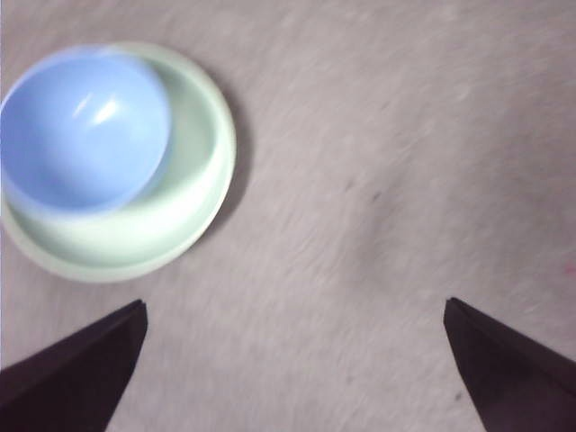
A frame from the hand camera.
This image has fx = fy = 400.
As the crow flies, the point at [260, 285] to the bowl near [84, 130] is 21 centimetres.
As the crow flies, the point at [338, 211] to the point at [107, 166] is 20 centimetres.
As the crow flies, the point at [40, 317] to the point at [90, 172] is 13 centimetres.
